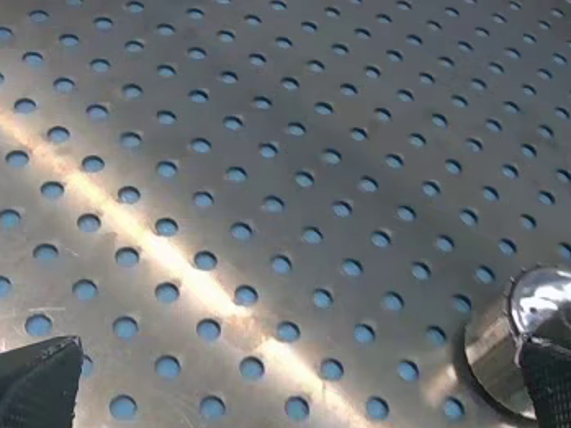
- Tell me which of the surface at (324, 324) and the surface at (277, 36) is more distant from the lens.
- The surface at (277, 36)
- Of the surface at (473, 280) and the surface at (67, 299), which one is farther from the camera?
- The surface at (473, 280)
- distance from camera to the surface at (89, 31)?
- Approx. 24 centimeters
